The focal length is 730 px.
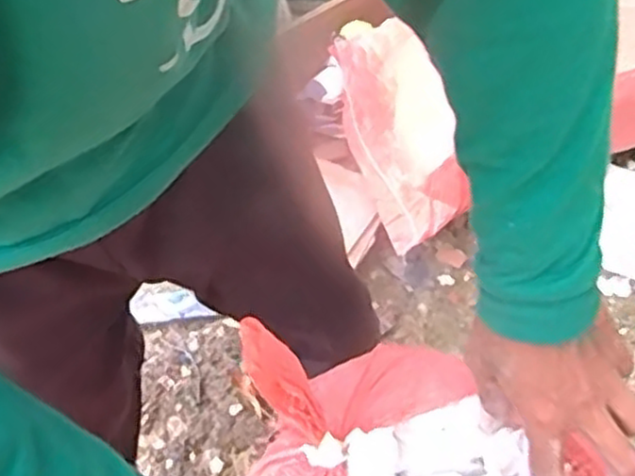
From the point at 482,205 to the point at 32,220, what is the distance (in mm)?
265

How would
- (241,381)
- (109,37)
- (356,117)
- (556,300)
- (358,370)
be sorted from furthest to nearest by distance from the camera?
(356,117) > (241,381) > (358,370) > (556,300) > (109,37)

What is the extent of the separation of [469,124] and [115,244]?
25.8 centimetres

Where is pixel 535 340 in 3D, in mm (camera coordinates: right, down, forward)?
(131, 61, 438)

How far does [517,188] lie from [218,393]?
0.929 metres

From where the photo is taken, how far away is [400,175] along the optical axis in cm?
126.4

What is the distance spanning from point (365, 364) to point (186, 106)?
0.890 ft

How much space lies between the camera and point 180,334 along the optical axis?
1271mm

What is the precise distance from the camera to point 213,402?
120.8 centimetres

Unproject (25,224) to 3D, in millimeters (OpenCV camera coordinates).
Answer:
(-173, -9, 448)

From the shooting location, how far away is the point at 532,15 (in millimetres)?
283

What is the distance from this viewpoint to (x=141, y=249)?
0.524 m

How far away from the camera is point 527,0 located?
27.7cm

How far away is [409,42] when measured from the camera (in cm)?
126.7

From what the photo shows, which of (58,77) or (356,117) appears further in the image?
(356,117)

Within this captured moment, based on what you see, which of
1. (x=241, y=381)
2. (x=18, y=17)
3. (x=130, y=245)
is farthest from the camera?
(x=241, y=381)

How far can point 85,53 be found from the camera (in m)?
0.278

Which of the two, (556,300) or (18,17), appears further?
(556,300)

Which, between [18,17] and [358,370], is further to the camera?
[358,370]

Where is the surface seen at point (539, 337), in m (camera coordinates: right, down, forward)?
(0.133, 0.059, 0.434)

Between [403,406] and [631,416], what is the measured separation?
0.156 meters

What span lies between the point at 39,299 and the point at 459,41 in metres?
0.358

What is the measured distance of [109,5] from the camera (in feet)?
0.844
